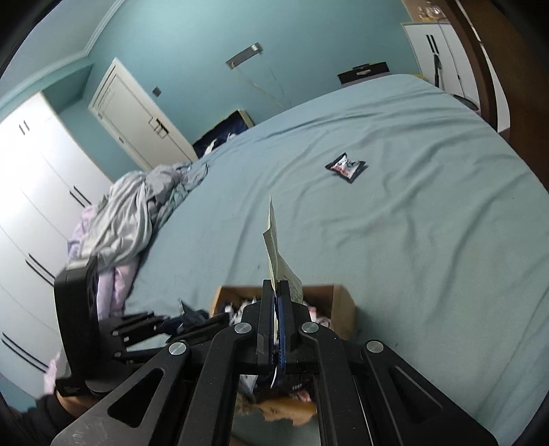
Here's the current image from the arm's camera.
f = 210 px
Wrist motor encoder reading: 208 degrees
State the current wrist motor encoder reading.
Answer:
208 degrees
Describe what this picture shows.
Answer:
A black gripper reaches over an open cardboard box of assorted items on a bed-like surface covered in blue-grey fabric, in a room with teal walls and white cabinets.
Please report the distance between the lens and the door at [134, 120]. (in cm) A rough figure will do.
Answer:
The depth of the door at [134, 120] is 186 cm.
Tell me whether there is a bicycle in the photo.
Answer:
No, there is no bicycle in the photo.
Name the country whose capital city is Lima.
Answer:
Lima is the capital of Peru.
